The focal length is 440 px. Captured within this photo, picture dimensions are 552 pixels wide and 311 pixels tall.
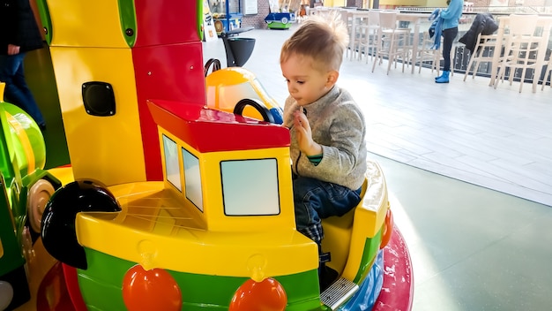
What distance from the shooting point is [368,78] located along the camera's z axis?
562 cm

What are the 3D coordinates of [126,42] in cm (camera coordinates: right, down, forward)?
(-40, -30, 115)

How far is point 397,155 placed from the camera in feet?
9.21

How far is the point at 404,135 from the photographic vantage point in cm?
323

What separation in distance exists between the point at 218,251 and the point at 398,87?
451cm

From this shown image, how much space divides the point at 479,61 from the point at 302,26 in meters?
4.94

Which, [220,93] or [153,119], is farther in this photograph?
[220,93]

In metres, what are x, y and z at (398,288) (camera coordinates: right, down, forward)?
(0.39, 0.42, 1.39)

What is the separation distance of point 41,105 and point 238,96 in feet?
3.73

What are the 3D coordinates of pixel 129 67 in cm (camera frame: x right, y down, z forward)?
(-40, -24, 119)

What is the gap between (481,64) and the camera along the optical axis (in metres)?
6.17

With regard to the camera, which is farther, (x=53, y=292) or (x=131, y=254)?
(x=53, y=292)

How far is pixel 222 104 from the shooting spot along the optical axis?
2158 mm

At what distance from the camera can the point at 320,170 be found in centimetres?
115

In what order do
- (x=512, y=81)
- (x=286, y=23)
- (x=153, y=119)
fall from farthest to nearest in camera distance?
(x=286, y=23) > (x=512, y=81) > (x=153, y=119)

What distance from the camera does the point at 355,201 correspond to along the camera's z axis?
1.26 metres

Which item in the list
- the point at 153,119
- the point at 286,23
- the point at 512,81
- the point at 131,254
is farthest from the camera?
the point at 286,23

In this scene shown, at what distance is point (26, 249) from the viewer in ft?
4.25

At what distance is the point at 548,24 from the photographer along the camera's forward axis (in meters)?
4.66

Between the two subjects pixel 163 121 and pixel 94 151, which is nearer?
pixel 163 121

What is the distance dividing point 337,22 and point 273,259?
0.69 meters

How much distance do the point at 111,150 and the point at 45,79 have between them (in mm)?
1410

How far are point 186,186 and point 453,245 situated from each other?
1.23m
